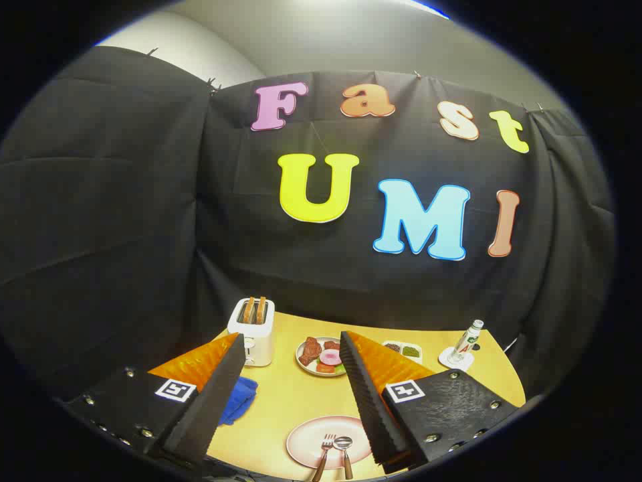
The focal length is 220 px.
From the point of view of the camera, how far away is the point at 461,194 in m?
0.468

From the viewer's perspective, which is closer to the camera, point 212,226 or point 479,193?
point 479,193

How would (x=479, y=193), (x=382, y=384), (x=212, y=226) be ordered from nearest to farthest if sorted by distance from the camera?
(x=382, y=384), (x=479, y=193), (x=212, y=226)

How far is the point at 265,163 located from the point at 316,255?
1.073ft

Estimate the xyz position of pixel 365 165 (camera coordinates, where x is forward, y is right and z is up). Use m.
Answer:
(0.514, 0.115, 0.218)

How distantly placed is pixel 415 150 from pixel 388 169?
99 millimetres

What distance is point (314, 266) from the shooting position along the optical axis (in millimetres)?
579

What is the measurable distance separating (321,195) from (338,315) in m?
0.379

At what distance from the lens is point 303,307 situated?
60.4 cm

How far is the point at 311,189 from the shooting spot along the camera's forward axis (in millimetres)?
555

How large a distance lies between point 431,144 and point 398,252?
34.0 cm

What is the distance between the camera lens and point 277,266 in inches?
23.70

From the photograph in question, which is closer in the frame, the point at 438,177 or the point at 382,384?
the point at 382,384

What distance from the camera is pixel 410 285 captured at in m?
0.530

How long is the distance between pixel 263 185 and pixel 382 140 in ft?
1.160

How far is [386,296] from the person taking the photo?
1.799ft

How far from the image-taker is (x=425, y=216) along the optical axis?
1.627 ft

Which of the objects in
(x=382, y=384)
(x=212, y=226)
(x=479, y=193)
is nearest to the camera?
(x=382, y=384)

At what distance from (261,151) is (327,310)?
0.552m

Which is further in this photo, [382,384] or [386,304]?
[386,304]

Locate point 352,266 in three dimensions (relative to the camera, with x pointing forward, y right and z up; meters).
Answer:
(0.557, 0.083, -0.073)

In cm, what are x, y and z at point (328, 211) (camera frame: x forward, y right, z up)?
(54.9, 2.0, 8.4)

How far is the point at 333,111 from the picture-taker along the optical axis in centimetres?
50.1
